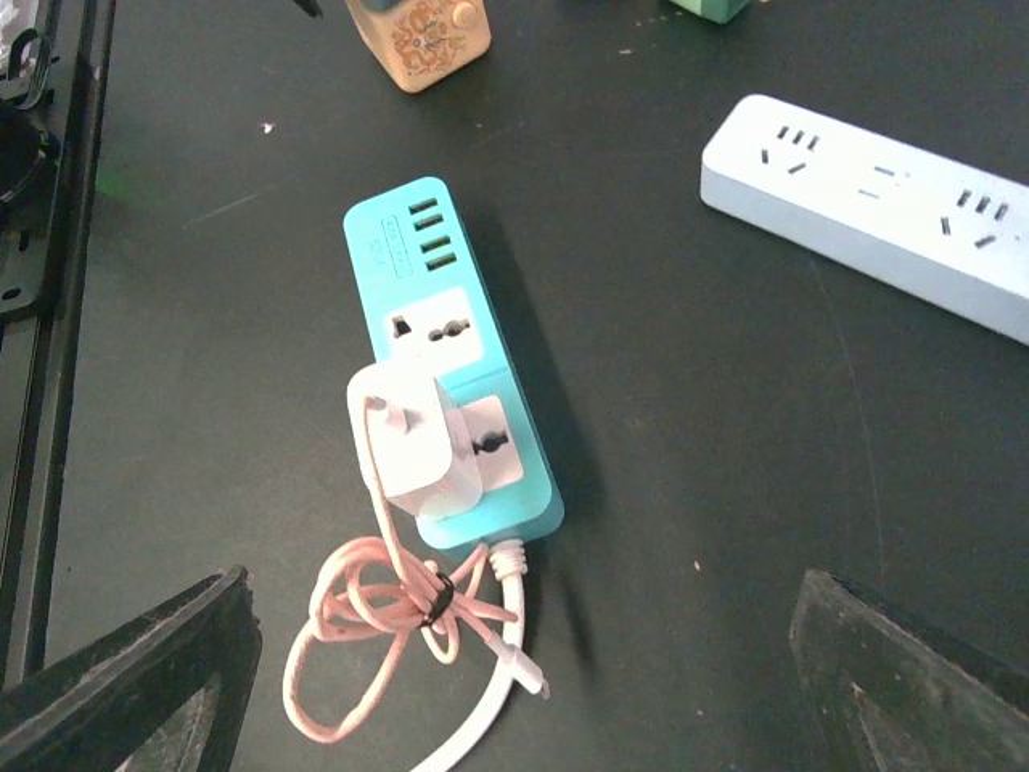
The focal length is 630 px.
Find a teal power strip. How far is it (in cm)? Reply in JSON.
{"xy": [415, 272], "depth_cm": 25.9}
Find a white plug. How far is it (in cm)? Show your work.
Pixel: (420, 438)
Endpoints: (390, 361), (432, 516)
Span in the image = sqrt((432 - 390)**2 + (516 - 361)**2) = 161 px
Real span ~ 5.1 cm
Distance from the camera = focal length * real span / span in the image = 630 * 5.1 / 161 = 20.0 cm
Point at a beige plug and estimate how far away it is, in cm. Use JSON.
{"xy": [423, 39], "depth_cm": 31.6}
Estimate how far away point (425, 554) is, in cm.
24.3
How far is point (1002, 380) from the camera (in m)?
0.23
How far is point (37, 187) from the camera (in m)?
0.35
